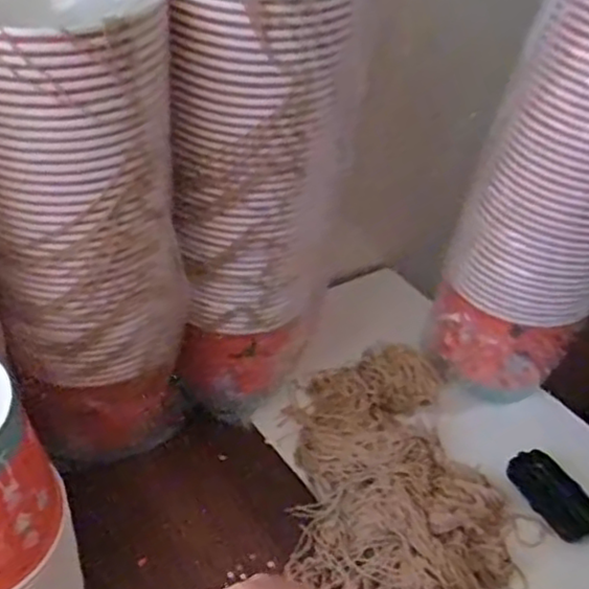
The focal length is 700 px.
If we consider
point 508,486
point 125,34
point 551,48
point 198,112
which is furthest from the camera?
point 508,486

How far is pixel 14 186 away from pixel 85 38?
120mm

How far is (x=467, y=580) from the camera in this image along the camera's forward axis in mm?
629

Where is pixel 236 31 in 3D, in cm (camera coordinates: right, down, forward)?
(-4.5, -18.0, 55.5)

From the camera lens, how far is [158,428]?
731mm

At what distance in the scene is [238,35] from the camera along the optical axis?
1.823ft

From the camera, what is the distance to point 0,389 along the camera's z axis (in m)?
0.453

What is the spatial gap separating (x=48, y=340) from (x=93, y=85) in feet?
0.734

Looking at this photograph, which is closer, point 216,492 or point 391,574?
point 391,574

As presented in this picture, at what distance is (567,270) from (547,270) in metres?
0.019

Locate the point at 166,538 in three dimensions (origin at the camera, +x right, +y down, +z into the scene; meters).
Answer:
(-0.131, 0.250, 0.679)

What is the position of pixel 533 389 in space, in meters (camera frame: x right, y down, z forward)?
(0.290, 0.125, 0.895)

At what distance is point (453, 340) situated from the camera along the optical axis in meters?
0.865

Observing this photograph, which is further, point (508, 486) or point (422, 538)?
point (508, 486)

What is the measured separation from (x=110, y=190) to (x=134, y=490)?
0.320 m

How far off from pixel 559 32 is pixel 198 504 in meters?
0.538

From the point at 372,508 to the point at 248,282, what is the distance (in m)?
0.251

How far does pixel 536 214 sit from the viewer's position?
775 mm

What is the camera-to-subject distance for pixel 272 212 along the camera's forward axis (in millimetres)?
654

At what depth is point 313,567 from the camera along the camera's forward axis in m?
0.654

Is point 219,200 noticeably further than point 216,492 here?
No

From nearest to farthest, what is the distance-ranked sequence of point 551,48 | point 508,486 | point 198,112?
point 198,112 → point 551,48 → point 508,486

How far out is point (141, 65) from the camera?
1.718ft
